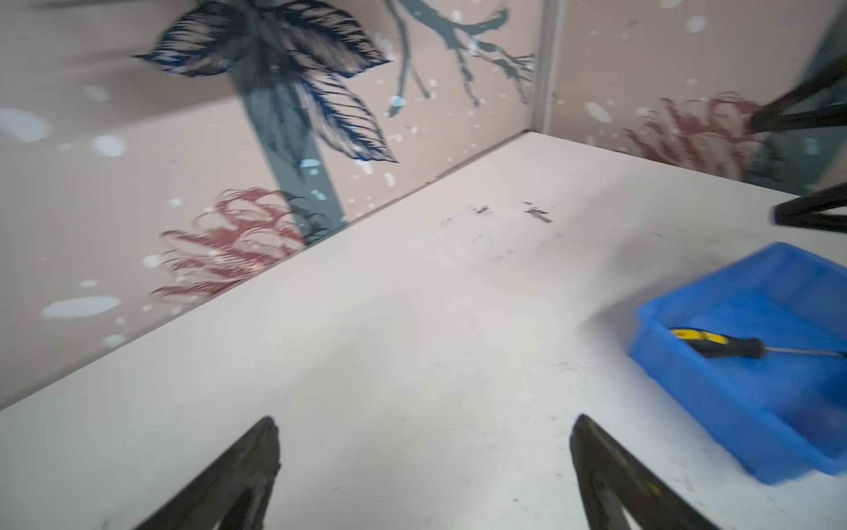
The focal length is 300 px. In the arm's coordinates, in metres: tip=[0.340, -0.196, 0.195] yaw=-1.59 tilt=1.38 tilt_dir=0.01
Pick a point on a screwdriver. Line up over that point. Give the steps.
Screwdriver: at (716, 346)
Spot straight below the gripper: below the picture
Offset right in the picture ≈ 0.256 m
Offset up in the picture ≈ 0.124 m
Picture right, in the arm's axes = (cos(yaw), sin(yaw)) = (cos(-1.59), sin(-1.59)) = (-0.019, -1.000)
Picture up, in the arm's axes = (-sin(yaw), cos(yaw)) = (1.000, -0.019)
Move = offset right · picture right + offset up · picture up = 0.256 · (-0.019, -1.000) + 0.124 · (1.000, -0.019) = (0.119, -0.258) m
Goal = tip + move = (0.340, -0.196) + (0.119, -0.258) = (0.459, -0.454) m
Length of the move = √(0.119² + (-0.258)²) = 0.284 m
Lined up before moving (within 0.02 m)? 0.284 ≥ 0.02, so no
